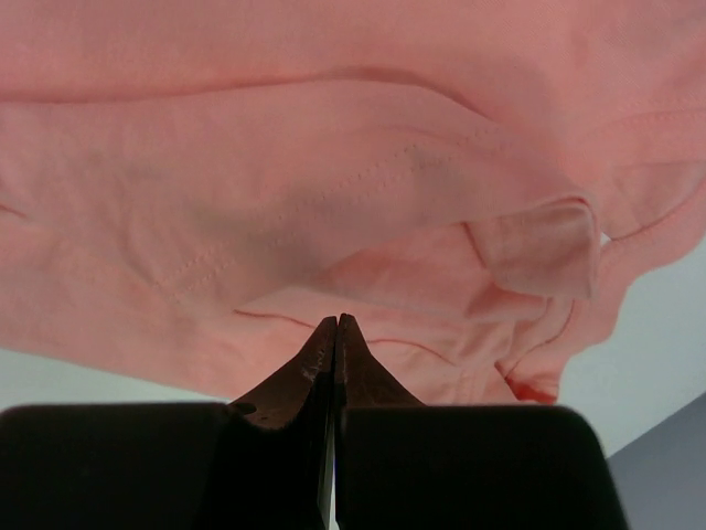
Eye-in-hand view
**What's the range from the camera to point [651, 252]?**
about 19.0 cm

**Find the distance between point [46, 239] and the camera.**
about 14.5 cm

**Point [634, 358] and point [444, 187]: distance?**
about 20.7 cm

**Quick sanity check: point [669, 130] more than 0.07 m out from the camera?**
yep

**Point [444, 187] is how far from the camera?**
about 12.5 cm

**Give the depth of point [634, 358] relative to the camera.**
about 25.6 cm

